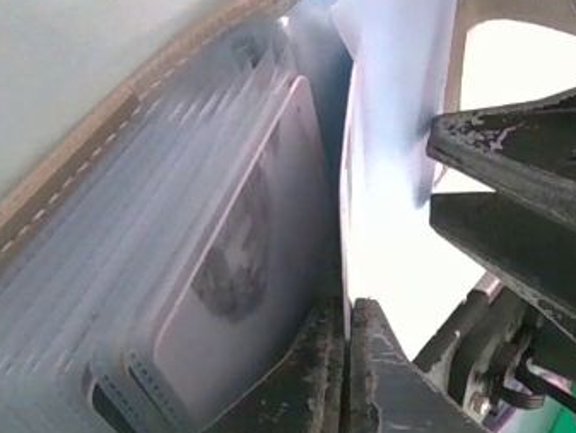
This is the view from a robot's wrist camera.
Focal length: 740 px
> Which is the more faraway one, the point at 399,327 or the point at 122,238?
The point at 399,327
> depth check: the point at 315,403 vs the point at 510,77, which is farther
The point at 510,77
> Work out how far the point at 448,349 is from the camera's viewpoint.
About 30.6 cm
